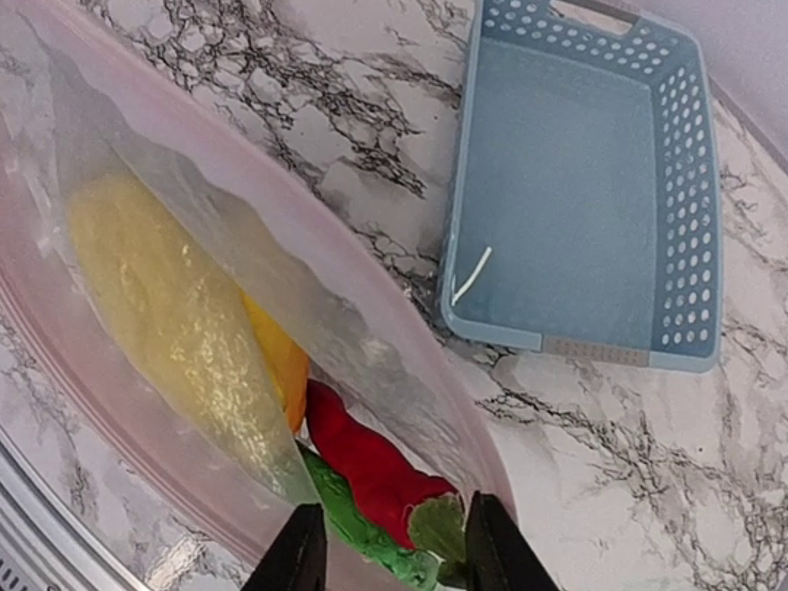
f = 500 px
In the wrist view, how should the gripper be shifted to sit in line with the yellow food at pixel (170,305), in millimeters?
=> 77 millimetres to the left; 3 millimetres up
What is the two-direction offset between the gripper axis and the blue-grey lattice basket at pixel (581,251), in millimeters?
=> 160 millimetres to the right; 74 millimetres down
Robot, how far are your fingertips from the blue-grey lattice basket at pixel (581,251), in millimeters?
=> 343 millimetres
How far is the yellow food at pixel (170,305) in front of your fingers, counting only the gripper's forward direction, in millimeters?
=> 81 millimetres
